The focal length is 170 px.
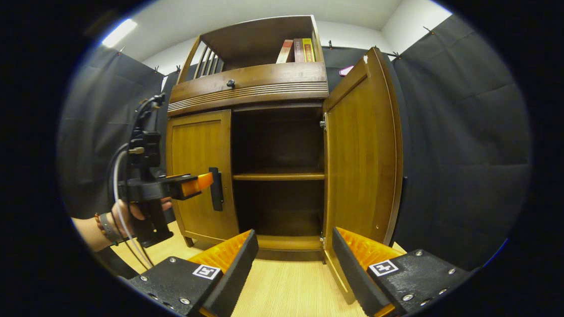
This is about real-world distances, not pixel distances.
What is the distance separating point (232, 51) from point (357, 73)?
0.968 m

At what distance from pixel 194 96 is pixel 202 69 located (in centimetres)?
51.1

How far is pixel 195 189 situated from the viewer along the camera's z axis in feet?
0.862

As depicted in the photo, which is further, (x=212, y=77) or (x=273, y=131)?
(x=273, y=131)

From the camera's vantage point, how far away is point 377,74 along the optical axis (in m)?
0.143

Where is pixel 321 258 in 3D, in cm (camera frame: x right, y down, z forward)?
(15.6, 46.5, 52.3)

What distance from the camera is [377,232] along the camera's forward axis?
156mm

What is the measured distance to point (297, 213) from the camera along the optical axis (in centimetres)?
82.7

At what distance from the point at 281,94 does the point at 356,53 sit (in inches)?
40.35

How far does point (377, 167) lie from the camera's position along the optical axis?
6.83 inches

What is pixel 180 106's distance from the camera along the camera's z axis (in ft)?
1.604

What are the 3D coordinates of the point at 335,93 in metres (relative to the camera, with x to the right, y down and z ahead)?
(0.112, -0.158, 0.302)

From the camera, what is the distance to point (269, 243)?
0.528m

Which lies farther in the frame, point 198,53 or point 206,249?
point 198,53

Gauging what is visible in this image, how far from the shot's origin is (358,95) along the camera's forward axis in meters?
0.206

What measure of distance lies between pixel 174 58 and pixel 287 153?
1604mm

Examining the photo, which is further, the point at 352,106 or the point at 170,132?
the point at 170,132
